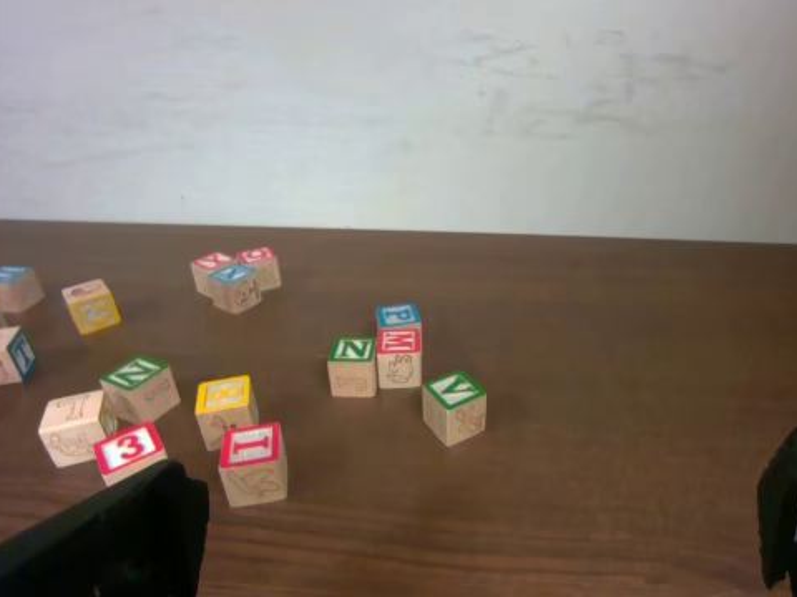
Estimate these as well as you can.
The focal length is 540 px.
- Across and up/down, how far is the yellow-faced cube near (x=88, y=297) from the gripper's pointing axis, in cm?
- 29.7 centimeters to the left, 10.8 centimeters down.
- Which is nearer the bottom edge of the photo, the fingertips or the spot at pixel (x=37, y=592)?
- The spot at pixel (x=37, y=592).
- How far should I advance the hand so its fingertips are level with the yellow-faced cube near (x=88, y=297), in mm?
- 317 millimeters.
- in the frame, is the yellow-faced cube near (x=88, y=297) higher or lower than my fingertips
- Higher.
